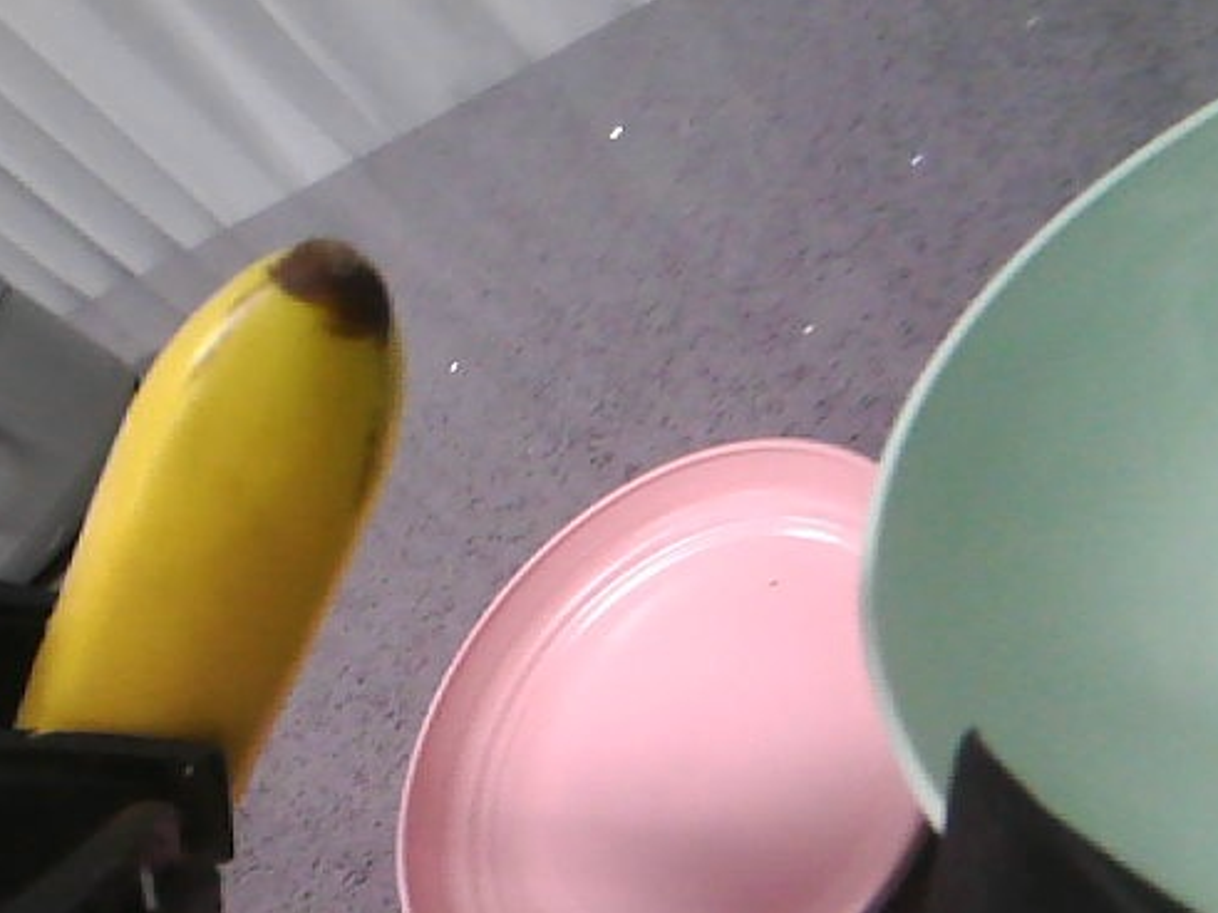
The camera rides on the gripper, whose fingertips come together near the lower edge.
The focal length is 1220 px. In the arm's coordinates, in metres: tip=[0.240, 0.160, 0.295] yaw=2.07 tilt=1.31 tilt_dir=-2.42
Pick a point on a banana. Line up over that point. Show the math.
Banana: pixel (249, 457)
Where the gripper would land: below the picture
Offset right in the picture ≈ -0.031 m
Offset up in the picture ≈ 0.065 m
Picture right, in the arm's axes = (cos(yaw), sin(yaw)) = (cos(2.07), sin(2.07)) = (-0.479, 0.878)
Picture up, in the arm's axes = (-sin(yaw), cos(yaw)) = (-0.878, -0.479)
Move = offset right · picture right + offset up · picture up = -0.031 · (-0.479, 0.878) + 0.065 · (-0.878, -0.479) = (-0.042, -0.058) m
Target = tip + move = (0.240, 0.160) + (-0.042, -0.058) = (0.198, 0.102) m
Length of the move = √((-0.042)² + (-0.058)²) = 0.072 m
Lined up to begin with (within 0.02 m)? 0.072 ≥ 0.02, so no
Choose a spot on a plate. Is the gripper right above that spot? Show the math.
Plate: pixel (658, 810)
Where the gripper would land: below the picture
Offset right in the picture ≈ -0.103 m
Offset up in the picture ≈ 0.158 m
Picture right, in the arm's axes = (cos(yaw), sin(yaw)) = (cos(2.07), sin(2.07)) = (-0.479, 0.878)
Picture up, in the arm's axes = (-sin(yaw), cos(yaw)) = (-0.878, -0.479)
Move = offset right · picture right + offset up · picture up = -0.103 · (-0.479, 0.878) + 0.158 · (-0.878, -0.479) = (-0.089, -0.166) m
Target = tip + move = (0.240, 0.160) + (-0.089, -0.166) = (0.151, -0.006) m
Length of the move = √((-0.089)² + (-0.166)²) = 0.188 m
Lined up (within 0.02 m)? 0.188 ≥ 0.02, so no
